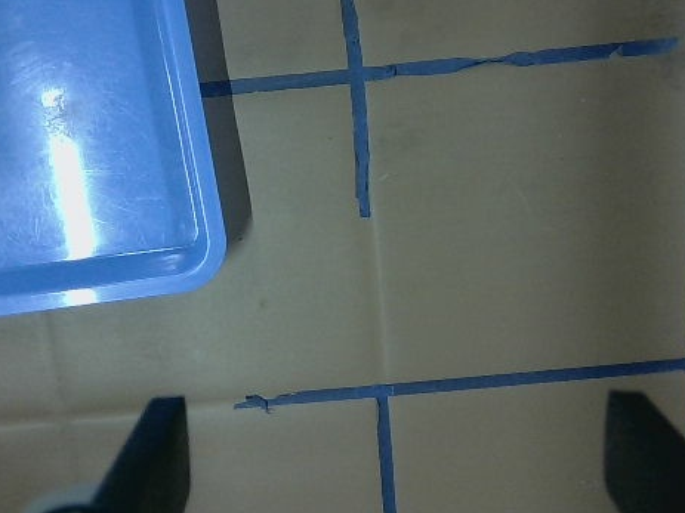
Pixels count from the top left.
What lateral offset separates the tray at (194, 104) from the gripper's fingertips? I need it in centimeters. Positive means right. -10.8
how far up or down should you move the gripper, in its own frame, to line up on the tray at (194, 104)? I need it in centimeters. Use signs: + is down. -6.8
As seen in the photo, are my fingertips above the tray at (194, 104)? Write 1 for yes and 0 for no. 0
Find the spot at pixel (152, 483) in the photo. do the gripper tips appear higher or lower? higher
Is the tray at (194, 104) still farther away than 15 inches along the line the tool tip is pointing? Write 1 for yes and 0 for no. 0
